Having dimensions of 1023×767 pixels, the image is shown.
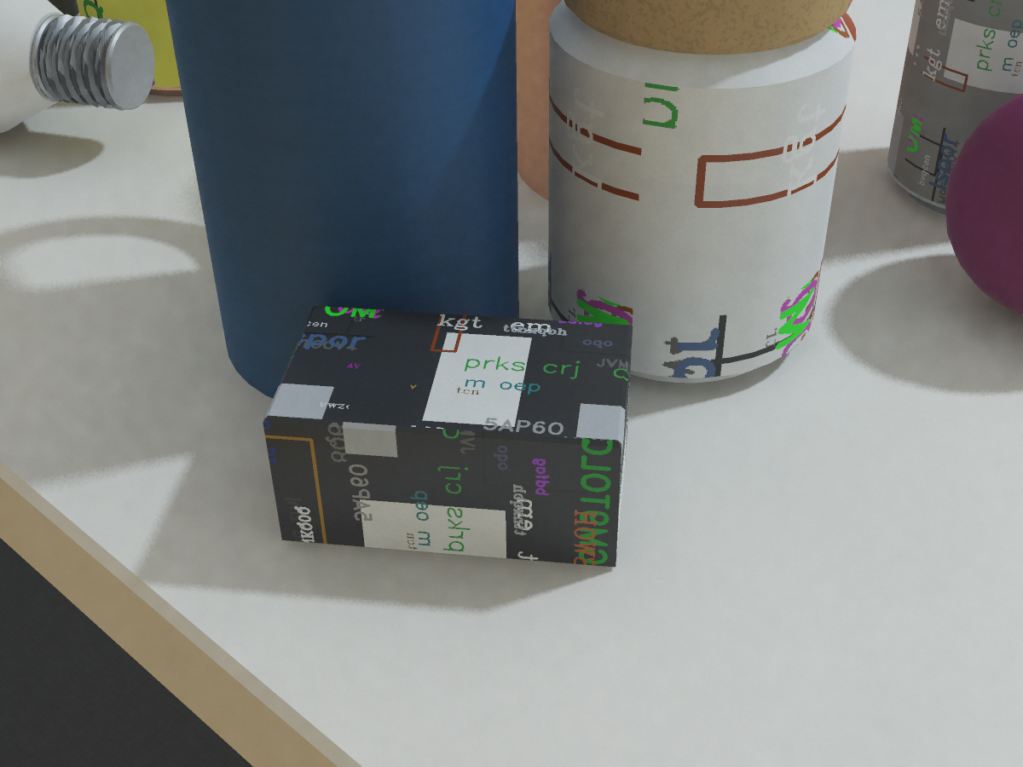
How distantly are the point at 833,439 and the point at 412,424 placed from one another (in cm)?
10.0

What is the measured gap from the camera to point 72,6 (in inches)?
19.10

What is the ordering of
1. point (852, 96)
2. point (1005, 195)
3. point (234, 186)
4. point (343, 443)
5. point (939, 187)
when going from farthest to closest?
point (852, 96), point (939, 187), point (1005, 195), point (234, 186), point (343, 443)

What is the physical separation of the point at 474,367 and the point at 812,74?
88 mm

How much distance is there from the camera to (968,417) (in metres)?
0.296

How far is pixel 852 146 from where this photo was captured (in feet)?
1.309

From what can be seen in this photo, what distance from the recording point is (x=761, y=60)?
25.7 cm

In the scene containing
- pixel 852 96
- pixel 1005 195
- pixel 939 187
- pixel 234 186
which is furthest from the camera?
pixel 852 96

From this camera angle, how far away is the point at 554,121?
0.939ft

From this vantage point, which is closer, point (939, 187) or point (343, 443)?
point (343, 443)

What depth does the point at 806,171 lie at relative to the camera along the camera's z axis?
0.275m

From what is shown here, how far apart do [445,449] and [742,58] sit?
95 millimetres

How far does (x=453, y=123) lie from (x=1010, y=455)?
0.138m

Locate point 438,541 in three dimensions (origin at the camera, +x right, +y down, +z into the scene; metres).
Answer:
(-0.014, 0.031, 0.261)

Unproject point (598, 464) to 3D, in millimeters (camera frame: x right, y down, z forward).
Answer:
(16, 15, 243)

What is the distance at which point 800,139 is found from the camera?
0.268 meters

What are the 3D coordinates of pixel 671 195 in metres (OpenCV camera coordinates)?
(0.033, -0.038, 0.271)

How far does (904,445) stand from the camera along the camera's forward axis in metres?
0.288

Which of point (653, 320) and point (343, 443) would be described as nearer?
point (343, 443)

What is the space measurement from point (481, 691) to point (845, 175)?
215 millimetres

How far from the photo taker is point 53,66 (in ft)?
1.246

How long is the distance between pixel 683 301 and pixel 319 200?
8.1 cm
